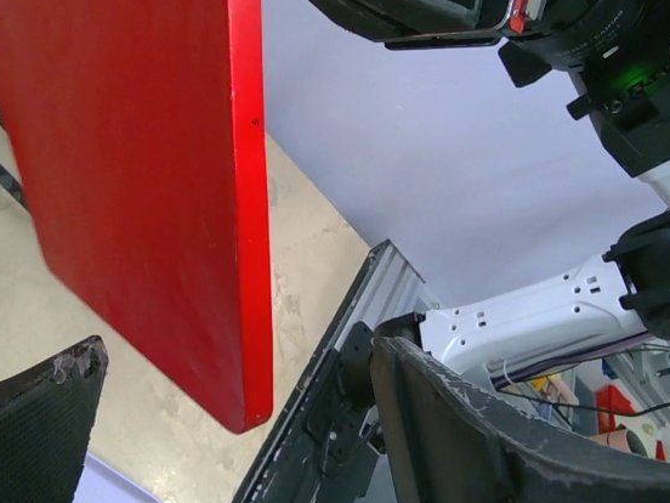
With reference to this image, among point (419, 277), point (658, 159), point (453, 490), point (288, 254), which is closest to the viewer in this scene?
point (453, 490)

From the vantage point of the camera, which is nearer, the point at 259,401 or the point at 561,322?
the point at 259,401

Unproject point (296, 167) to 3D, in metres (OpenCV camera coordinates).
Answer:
(-0.063, -0.134, 0.834)

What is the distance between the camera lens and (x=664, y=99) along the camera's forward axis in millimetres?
263

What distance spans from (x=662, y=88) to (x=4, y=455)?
294 millimetres

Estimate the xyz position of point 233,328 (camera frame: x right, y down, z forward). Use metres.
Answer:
(-0.032, 0.024, 0.163)

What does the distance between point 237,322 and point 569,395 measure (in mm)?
1079

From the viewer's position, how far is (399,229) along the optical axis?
877mm

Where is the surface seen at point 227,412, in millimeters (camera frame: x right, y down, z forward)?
(-38, 56, 179)

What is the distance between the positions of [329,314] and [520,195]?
1.058ft

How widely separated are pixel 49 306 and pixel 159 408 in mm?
143

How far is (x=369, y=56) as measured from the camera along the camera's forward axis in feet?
2.439

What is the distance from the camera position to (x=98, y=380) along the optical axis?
0.138 m

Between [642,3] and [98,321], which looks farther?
[98,321]

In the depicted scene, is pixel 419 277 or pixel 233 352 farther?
pixel 419 277

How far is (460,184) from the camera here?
0.800 metres

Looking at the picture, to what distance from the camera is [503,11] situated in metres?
0.166

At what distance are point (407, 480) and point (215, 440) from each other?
431 mm

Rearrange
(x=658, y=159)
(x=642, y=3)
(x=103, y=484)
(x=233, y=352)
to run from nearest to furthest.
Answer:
(x=233, y=352), (x=642, y=3), (x=658, y=159), (x=103, y=484)

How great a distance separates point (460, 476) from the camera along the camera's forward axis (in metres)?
0.099

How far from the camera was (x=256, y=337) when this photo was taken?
0.539 ft

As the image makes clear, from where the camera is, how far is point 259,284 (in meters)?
0.159

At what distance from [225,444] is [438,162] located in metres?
0.501
